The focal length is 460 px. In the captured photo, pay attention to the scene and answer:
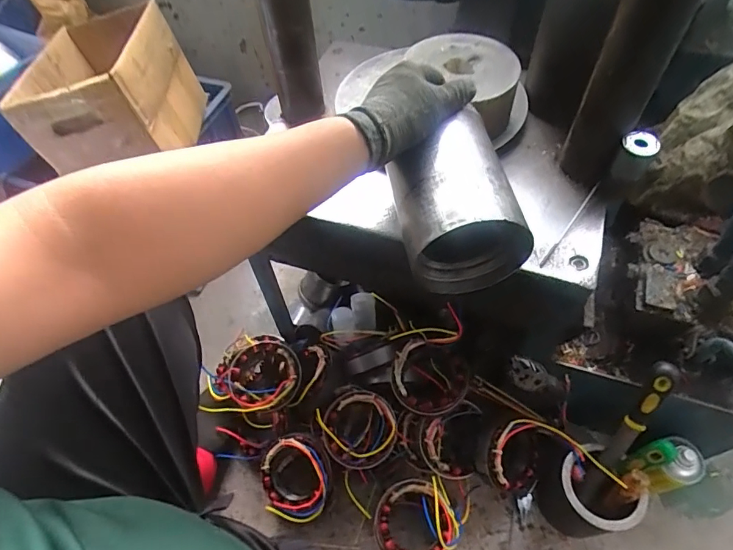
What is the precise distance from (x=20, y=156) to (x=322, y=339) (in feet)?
1.991

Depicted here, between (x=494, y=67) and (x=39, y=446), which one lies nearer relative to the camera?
(x=39, y=446)

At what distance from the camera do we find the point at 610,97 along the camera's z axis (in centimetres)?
49.1

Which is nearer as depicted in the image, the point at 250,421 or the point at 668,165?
the point at 668,165

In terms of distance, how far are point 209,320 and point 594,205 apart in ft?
2.490

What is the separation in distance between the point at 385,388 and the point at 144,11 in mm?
739

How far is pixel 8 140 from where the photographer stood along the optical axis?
76.8 cm

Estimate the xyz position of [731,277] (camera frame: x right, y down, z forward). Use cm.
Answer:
(41.7, 0.2, 52.3)

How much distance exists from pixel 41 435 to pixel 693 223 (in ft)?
2.666

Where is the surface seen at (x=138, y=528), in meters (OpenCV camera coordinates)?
(-0.152, 0.169, 0.305)

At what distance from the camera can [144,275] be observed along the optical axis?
0.320 metres

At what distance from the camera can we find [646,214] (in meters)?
0.678

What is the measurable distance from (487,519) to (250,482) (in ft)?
1.338

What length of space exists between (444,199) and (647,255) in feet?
1.170

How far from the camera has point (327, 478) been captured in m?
0.711

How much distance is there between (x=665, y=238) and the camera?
2.050 ft

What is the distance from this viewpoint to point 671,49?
1.461 feet

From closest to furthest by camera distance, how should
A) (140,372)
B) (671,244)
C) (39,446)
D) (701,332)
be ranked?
(39,446) → (140,372) → (701,332) → (671,244)

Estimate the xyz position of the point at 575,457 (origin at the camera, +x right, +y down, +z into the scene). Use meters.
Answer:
(0.309, 0.268, 0.674)

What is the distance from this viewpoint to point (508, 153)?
599 millimetres

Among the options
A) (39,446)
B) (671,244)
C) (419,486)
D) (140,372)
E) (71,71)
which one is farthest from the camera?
(71,71)

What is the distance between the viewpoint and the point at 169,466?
0.471 m

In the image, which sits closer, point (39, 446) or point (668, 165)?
point (39, 446)
